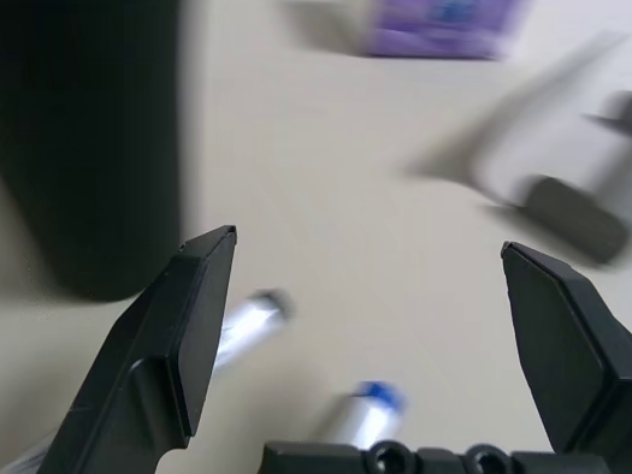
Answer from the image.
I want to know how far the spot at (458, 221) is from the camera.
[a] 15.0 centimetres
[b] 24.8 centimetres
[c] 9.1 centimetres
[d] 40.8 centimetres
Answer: [b] 24.8 centimetres
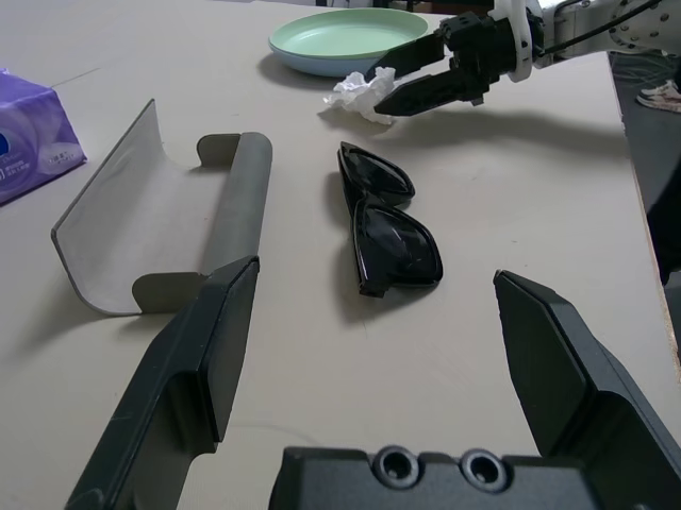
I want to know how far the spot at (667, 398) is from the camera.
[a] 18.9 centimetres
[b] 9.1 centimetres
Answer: [a] 18.9 centimetres
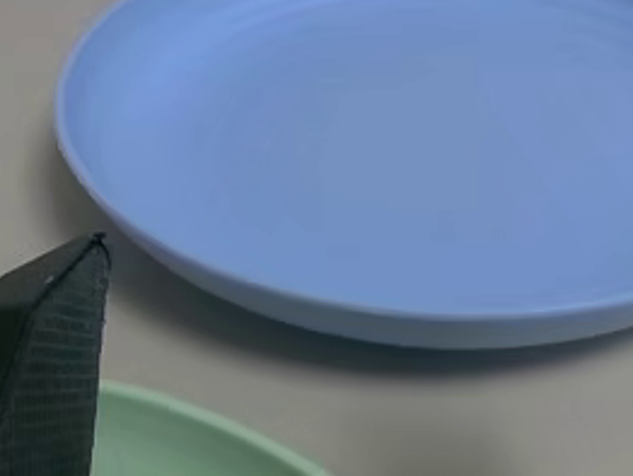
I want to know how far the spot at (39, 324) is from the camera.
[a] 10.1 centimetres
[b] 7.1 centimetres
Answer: [a] 10.1 centimetres
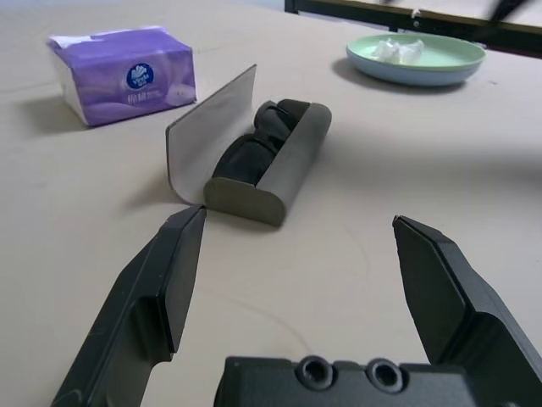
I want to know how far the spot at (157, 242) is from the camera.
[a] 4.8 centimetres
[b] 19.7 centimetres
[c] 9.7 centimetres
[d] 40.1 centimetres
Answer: [c] 9.7 centimetres
